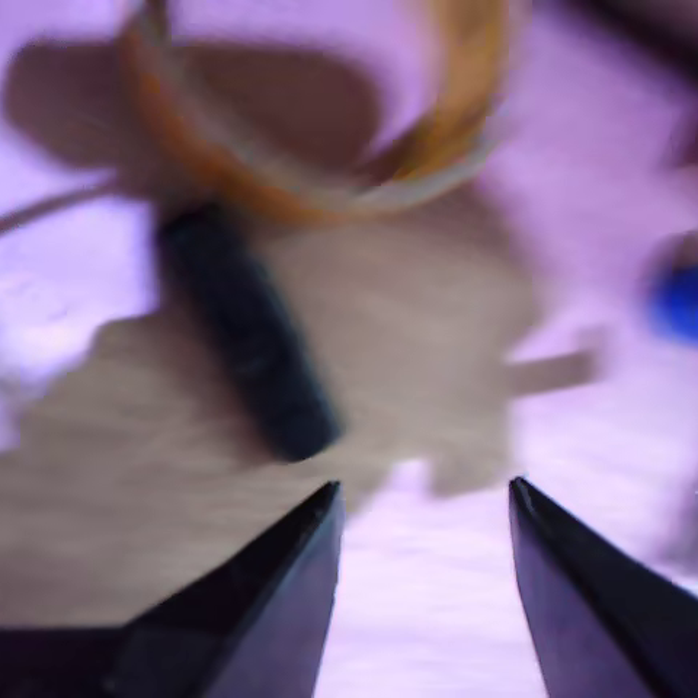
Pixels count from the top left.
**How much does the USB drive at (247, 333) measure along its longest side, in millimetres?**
Approximately 70 mm

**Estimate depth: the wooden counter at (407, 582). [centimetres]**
Approximately 20.3 cm

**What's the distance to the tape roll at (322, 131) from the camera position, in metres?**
Approximately 0.181 m

